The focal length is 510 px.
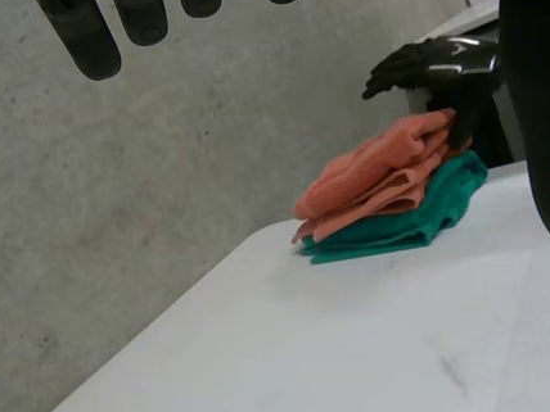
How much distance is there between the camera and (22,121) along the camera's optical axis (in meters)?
0.688

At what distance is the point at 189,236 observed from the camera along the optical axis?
2.839 feet

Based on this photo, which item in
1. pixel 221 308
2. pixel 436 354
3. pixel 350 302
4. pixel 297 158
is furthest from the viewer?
pixel 297 158

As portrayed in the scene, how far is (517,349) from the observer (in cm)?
35.7

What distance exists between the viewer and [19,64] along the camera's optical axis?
2.301 ft

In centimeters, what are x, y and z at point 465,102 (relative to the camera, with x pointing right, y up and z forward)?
(22.5, 12.3, 58.0)

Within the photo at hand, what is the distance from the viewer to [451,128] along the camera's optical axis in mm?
607

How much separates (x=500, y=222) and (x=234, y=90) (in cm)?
64.0

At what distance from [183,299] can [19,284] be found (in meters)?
0.243

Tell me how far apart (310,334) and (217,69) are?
649mm

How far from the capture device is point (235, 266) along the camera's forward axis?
2.734ft

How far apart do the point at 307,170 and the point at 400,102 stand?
627 millimetres

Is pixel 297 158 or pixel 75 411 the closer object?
pixel 75 411

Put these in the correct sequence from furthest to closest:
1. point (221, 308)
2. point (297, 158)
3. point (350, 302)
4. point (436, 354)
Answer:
point (297, 158) → point (221, 308) → point (350, 302) → point (436, 354)

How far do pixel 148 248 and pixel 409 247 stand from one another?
0.414 meters

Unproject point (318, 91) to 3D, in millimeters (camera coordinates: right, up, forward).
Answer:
(109, 289, 1264)

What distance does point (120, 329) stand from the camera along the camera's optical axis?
2.420ft

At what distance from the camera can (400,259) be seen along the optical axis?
22.37 inches

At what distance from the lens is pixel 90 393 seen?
0.635 meters

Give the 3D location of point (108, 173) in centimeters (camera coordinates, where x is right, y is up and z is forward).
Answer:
(-25.1, 4.9, 77.2)

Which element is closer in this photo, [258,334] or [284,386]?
[284,386]

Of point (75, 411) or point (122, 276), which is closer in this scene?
point (75, 411)

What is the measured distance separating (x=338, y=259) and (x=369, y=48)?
106.4 centimetres
